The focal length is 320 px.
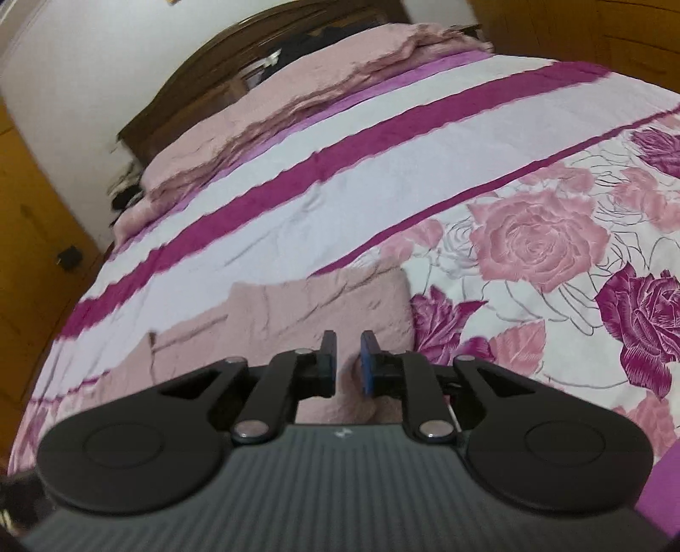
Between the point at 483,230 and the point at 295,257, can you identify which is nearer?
the point at 483,230

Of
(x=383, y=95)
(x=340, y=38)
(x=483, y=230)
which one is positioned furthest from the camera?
(x=340, y=38)

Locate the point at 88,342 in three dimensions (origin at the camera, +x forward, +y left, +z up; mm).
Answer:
(491, 546, -172)

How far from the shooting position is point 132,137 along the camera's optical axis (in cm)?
173.7

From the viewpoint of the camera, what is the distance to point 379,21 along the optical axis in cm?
151.5

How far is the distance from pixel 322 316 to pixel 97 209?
2765 millimetres

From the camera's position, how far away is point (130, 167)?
1823mm

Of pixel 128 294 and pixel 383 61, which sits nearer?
pixel 128 294

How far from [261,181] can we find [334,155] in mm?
190

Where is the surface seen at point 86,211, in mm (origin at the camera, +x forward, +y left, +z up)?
(2010, 2219, 433)

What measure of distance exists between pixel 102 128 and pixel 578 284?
2678 millimetres

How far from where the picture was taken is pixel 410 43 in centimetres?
88.1

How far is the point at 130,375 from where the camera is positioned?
0.311 metres

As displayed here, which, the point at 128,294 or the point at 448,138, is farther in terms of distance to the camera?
the point at 128,294

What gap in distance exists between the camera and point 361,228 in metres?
0.322

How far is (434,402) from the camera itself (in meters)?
0.066

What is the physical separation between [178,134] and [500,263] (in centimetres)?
215.2

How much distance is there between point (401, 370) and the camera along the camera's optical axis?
89 millimetres

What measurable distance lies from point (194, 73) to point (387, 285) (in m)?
2.063

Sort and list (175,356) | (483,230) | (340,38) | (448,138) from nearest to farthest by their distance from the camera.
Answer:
(483,230)
(175,356)
(448,138)
(340,38)

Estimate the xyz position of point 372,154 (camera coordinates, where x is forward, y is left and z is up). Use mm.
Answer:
(464, -42, 164)

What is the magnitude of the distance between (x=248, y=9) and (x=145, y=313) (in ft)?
6.367

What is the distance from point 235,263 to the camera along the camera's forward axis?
39.5 cm
